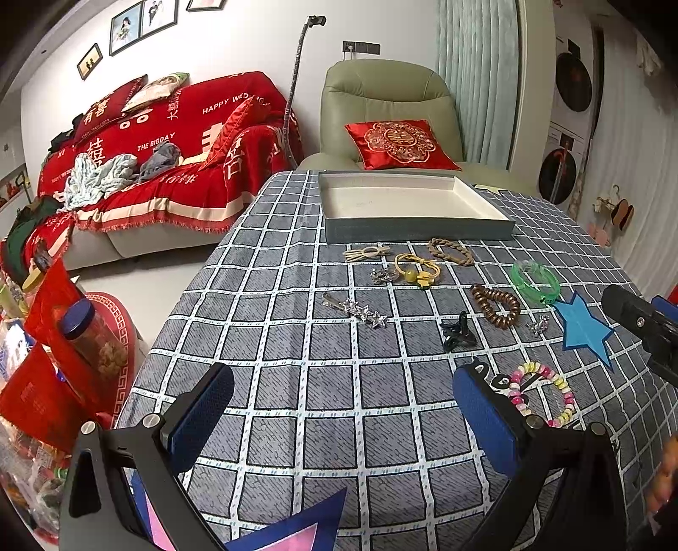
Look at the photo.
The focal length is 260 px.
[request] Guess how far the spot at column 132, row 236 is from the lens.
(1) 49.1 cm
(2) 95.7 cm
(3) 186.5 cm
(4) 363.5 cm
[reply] 2
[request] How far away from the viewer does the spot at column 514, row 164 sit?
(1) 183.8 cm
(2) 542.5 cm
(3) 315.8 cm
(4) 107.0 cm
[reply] 4
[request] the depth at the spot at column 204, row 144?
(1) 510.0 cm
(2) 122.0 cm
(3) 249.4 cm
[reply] 2
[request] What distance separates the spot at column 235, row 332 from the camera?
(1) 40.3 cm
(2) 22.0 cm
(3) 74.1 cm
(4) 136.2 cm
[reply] 2
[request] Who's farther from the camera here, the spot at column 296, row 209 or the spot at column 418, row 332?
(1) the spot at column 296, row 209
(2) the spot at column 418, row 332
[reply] 1
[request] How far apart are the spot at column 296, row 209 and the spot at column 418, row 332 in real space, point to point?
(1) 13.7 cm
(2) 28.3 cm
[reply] 2
